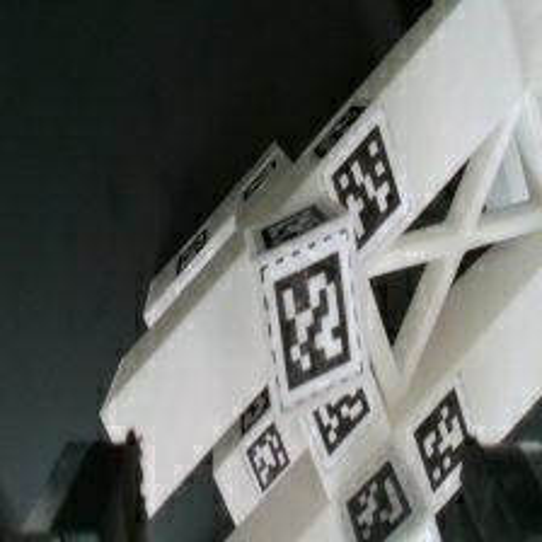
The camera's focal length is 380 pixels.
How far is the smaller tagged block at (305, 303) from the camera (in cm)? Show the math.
Real size ≈ 2.9 cm
Edge pixels: (264, 309), (360, 297)
Size in the image = √((360 − 264)² + (309 − 297)²) = 97 px
Depth = focal length × real size / size in the image = 380 × 2.9 / 97 = 11.4 cm
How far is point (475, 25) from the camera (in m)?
0.144
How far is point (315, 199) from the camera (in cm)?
14.1
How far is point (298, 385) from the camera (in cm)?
11.7
